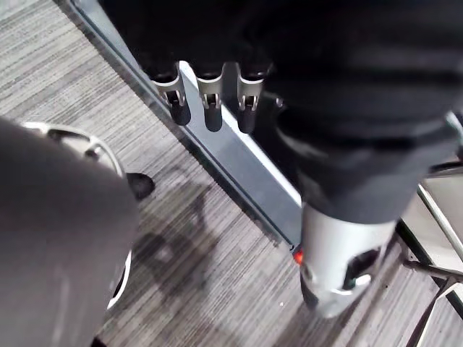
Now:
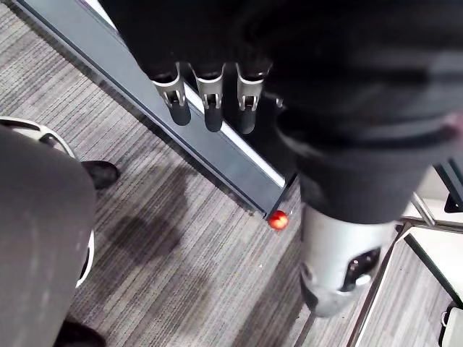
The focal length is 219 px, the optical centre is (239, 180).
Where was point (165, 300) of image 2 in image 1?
[178, 324]
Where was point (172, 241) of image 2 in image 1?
[193, 262]
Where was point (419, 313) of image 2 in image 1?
out of view
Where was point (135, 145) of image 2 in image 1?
[172, 162]
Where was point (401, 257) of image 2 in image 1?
[442, 317]
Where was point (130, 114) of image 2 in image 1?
[172, 134]
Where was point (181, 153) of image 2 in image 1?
[212, 174]
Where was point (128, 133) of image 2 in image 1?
[167, 150]
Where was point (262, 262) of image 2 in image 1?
[284, 299]
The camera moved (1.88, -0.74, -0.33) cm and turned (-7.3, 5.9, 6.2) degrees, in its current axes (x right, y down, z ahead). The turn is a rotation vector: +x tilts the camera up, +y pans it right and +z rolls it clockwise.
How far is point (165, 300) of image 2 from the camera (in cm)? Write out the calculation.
Match in image 1: (178, 324)
Lens distortion: small
With the camera's turn undone = (178, 324) rotated by (7.3, -5.9, -6.2) degrees = (172, 297)
Disparity in x = 172 - 165 = 7 px, too small to triangulate
Estimated depth: about 56.3 cm
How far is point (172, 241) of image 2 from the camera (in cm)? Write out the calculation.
Match in image 1: (193, 262)
Lens distortion: small
With the camera's turn undone = (193, 262) rotated by (7.3, -5.9, -6.2) degrees = (179, 239)
Disparity in x = 179 - 172 = 7 px, too small to triangulate
Estimated depth: about 56.9 cm
